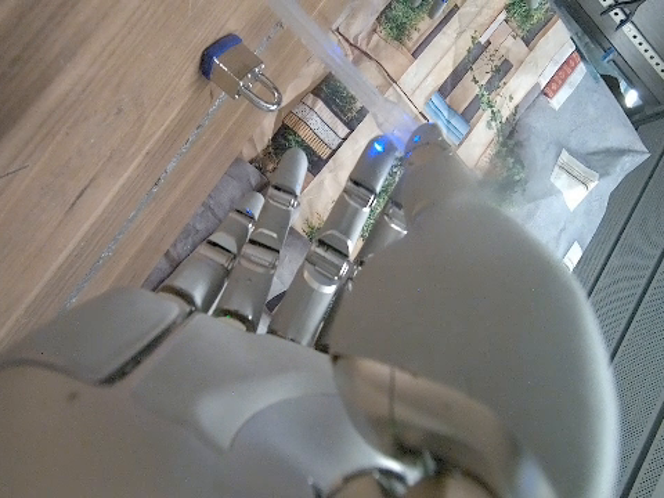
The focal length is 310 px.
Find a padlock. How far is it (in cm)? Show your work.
Location: (233, 67)
Opposite edges: (226, 93), (260, 61)
Size in pixels = √((260 - 226)² + (93 - 61)²) = 47 px
Actual size ≈ 4.8 cm
Depth = focal length × actual size / size in pixels = 310 × 4.8 / 47 = 31.7 cm
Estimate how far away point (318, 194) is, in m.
0.664
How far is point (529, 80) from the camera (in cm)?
79.3
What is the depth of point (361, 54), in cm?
69.9
